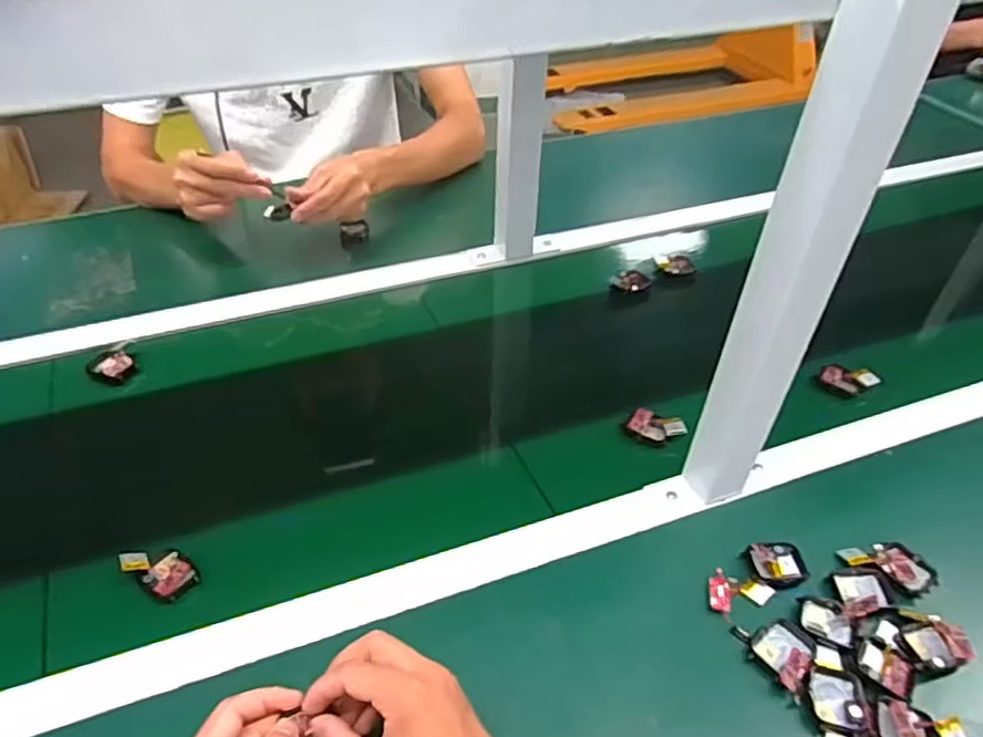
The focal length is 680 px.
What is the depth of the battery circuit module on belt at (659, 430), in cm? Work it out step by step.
Edge pixels: (626, 419), (686, 436)
Physical span ≈ 6.1 cm
Span in the image = √((686 − 626)² + (436 − 419)²) = 62 px
Distance from the camera = focal length × physical span ÷ span in the image = 680 × 6.1 ÷ 62 = 66.9 cm
